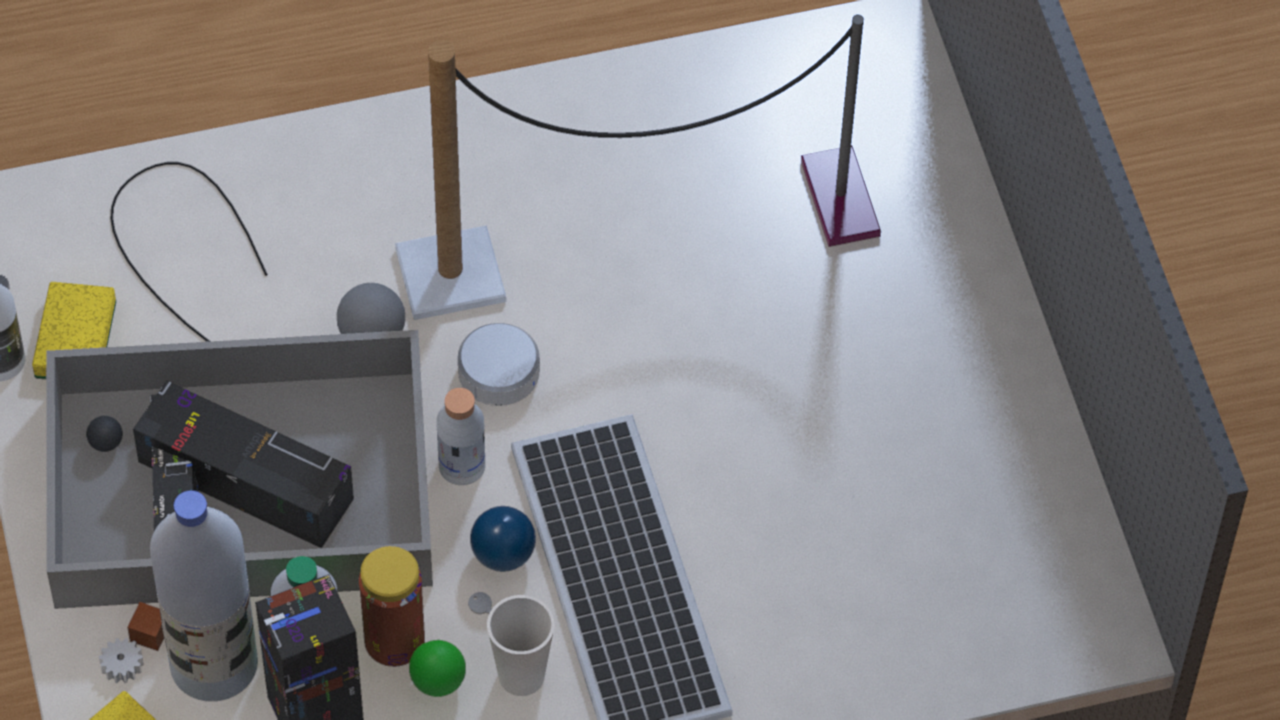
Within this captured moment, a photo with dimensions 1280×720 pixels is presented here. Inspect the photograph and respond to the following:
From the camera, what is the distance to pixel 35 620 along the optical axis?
418.3cm

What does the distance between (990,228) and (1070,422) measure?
252 mm

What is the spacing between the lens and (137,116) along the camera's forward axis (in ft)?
17.528

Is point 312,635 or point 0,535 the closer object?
point 312,635

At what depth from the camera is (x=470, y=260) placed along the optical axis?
4.405 metres

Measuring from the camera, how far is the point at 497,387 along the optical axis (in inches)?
169.20

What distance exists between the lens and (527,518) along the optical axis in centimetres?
419.5

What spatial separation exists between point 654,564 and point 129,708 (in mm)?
546

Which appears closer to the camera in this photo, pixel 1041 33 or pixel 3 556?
pixel 1041 33

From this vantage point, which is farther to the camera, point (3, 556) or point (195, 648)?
point (3, 556)

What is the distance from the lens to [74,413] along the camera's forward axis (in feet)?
14.140

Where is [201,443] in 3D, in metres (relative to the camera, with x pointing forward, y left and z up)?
(4.215, 0.443, -0.084)

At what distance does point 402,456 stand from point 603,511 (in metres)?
0.219

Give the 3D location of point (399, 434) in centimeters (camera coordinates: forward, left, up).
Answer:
(430.3, 24.8, -7.7)

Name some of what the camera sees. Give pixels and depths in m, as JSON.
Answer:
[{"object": "box", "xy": [248, 464], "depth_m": 4.203}, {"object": "bottle", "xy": [204, 600], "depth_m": 3.964}]

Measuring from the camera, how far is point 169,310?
438.1 centimetres

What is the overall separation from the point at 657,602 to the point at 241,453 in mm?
445

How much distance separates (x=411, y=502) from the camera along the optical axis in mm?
4259
